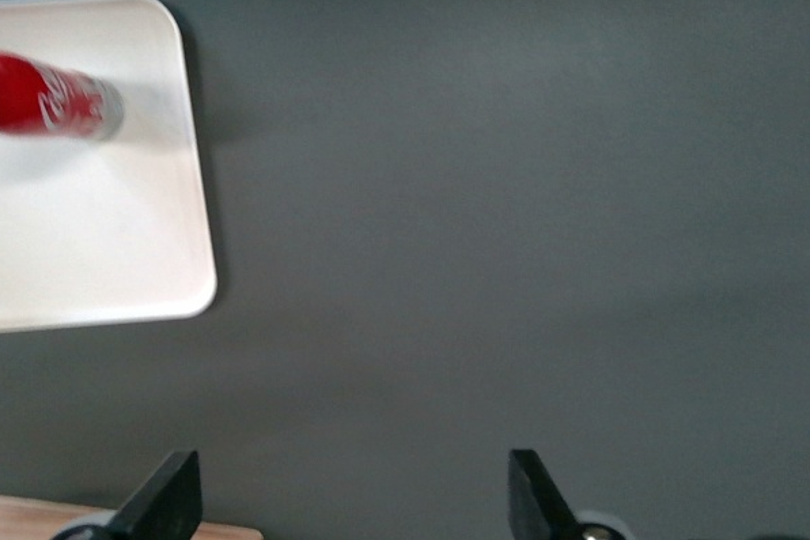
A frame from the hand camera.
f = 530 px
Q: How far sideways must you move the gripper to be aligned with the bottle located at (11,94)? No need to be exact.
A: Left by 21 centimetres
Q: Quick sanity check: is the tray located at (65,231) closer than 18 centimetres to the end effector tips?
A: No
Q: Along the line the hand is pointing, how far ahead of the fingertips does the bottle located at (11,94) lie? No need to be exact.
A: 17 centimetres
